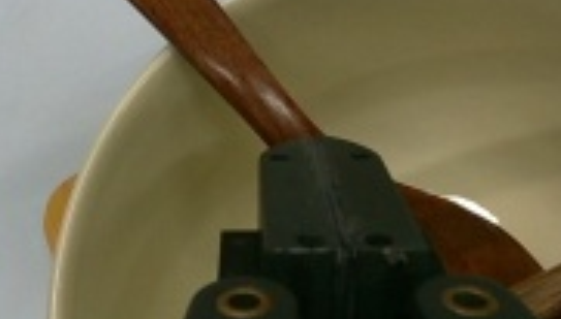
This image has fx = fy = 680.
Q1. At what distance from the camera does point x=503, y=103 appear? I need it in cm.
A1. 14.2 centimeters from the camera.

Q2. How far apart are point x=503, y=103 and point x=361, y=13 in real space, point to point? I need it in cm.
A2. 3.7 centimeters or so.

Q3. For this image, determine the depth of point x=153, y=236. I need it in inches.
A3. Estimated at 5.1 inches.

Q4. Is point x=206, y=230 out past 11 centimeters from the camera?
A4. yes

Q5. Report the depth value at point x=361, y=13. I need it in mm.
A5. Close to 130 millimeters.

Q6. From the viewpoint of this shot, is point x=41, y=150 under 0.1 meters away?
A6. no

